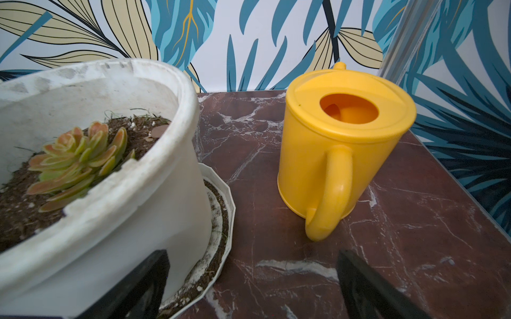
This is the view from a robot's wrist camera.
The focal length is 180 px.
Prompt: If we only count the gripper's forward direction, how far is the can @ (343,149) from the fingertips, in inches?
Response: around 1.9 inches

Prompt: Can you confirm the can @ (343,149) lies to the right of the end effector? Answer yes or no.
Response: yes

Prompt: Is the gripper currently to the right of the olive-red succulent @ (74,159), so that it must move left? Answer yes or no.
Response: yes

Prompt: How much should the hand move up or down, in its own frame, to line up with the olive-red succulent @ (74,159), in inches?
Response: 1.4 inches up

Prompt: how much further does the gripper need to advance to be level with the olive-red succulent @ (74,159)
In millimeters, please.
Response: around 35 millimeters

